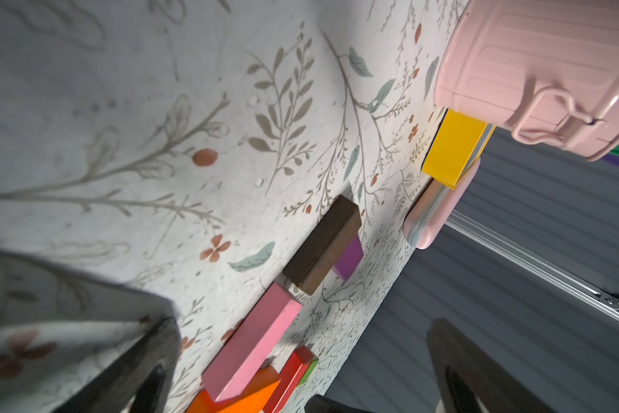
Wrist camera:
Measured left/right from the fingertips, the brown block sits 9 mm to the right.
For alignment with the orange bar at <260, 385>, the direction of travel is left.
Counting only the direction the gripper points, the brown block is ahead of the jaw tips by 57 mm.
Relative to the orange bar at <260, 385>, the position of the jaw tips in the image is higher.
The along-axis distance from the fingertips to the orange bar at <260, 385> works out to 41 mm.
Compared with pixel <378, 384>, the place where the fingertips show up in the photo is higher.
